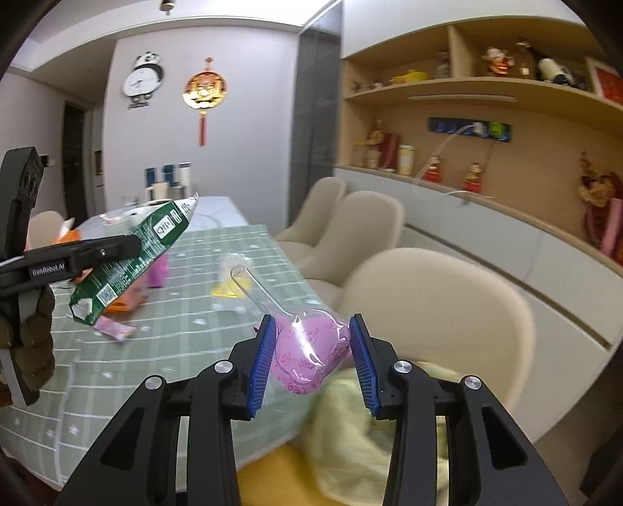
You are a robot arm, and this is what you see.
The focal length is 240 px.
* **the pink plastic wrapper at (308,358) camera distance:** 4 inches
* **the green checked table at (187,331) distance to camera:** 13 inches
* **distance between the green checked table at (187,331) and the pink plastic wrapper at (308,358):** 11 inches
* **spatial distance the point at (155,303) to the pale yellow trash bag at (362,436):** 16 inches
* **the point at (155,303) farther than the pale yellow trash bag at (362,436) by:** 5 inches
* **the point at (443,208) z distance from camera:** 31 inches
